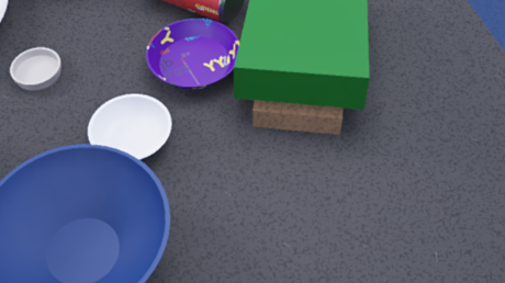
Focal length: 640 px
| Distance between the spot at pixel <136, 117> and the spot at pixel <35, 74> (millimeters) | 147 |
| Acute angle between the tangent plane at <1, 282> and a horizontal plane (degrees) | 49 |
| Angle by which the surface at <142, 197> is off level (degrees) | 46 |
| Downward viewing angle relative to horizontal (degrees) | 54 |
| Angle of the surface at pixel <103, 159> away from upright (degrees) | 35 |
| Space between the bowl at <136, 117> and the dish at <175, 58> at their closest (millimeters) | 25 |
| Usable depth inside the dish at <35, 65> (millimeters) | 10 |
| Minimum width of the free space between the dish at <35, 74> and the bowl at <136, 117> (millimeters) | 86 |
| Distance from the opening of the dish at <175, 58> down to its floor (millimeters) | 18 |
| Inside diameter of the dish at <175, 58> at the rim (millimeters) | 107 |
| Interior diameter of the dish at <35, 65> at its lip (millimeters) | 55 |
